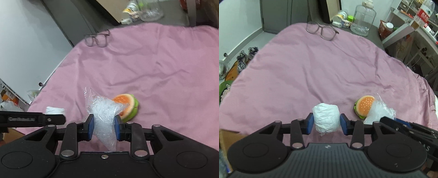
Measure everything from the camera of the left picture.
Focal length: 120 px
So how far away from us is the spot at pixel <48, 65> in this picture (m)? Maybe 1.351 m.
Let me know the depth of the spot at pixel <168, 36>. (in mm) Approximately 296 mm.
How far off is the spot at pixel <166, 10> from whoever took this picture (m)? Maybe 0.504 m.
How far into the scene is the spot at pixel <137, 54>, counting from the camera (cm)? Depth: 32.0 cm.
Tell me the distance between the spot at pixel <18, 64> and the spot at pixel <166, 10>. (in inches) It's about 54.2 in.
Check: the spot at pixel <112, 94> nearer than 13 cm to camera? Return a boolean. False
